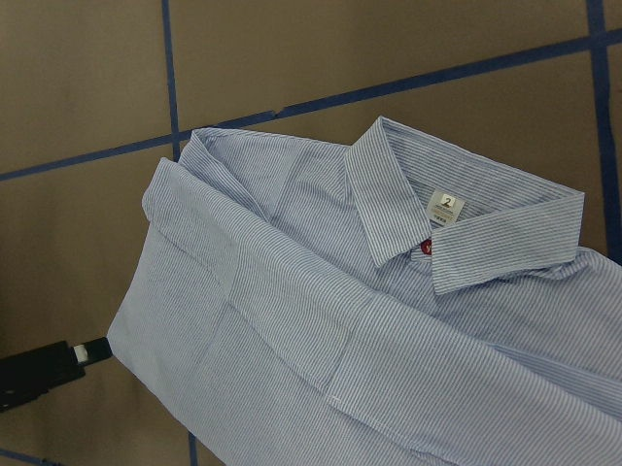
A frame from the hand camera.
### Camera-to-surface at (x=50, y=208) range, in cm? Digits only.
58.4

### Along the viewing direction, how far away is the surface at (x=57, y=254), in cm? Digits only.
57.6

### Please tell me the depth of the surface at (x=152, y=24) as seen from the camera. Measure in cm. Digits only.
50.2

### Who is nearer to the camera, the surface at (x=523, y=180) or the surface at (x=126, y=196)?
surface at (x=523, y=180)

